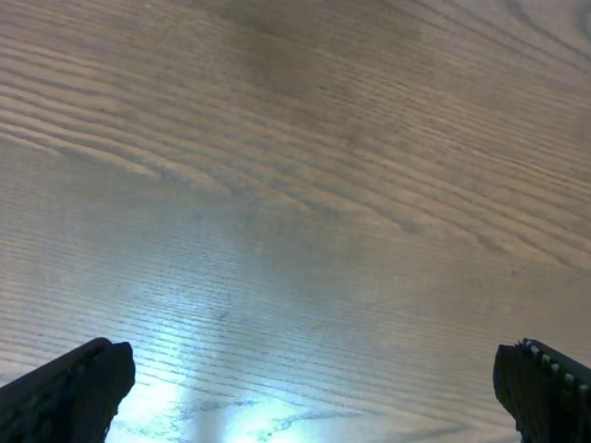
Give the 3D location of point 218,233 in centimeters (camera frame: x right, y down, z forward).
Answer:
(-6.7, 1.0, 35.4)

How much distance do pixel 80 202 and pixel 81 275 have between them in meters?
0.061

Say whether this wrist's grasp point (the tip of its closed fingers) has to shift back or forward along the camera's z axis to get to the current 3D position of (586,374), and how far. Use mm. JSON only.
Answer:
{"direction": "back", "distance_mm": 23}

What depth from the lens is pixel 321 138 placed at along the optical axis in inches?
14.09

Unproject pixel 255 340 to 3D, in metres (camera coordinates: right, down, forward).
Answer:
(-0.036, 0.108, 0.364)

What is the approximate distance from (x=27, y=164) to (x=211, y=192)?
0.146m

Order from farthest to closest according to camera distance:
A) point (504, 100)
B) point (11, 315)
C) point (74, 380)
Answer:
point (504, 100)
point (11, 315)
point (74, 380)

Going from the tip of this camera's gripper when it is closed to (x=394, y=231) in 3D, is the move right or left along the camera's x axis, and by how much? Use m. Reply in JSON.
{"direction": "right", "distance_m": 0.089}

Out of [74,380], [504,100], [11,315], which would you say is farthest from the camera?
[504,100]

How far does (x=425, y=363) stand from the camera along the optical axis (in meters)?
0.387

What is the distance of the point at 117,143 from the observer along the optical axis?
13.32 inches

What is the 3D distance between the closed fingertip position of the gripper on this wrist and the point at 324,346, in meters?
0.291

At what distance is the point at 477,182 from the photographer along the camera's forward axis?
37.9 cm

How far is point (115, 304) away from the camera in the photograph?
1.141 feet

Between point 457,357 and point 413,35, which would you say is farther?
point 457,357

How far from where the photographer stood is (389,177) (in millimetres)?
368

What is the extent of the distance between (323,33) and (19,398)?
0.351 m

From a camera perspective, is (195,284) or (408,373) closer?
(195,284)

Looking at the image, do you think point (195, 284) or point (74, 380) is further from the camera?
point (195, 284)

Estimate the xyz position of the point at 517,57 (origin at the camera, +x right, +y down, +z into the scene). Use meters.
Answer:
(0.216, -0.160, 0.374)

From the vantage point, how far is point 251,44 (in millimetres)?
345

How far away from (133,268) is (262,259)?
110 millimetres

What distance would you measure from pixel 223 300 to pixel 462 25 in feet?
1.105

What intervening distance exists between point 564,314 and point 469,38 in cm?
29.7

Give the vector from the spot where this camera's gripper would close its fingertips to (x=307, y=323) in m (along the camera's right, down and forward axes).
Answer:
(0.007, 0.060, 0.274)

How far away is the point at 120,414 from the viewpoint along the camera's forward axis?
0.356 meters

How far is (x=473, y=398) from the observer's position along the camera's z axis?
0.396 m
